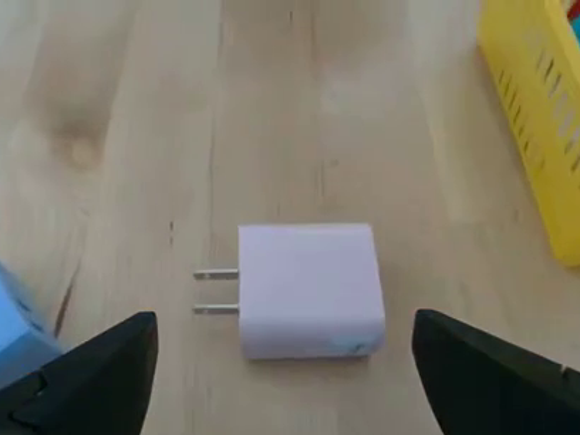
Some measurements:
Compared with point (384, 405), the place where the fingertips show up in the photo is higher.
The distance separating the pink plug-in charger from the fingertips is 2.8 centimetres.
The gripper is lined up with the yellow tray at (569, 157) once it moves 9.4 centimetres right and 3.3 centimetres up.
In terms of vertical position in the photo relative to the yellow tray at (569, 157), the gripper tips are further down.
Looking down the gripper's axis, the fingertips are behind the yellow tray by 5.4 centimetres.
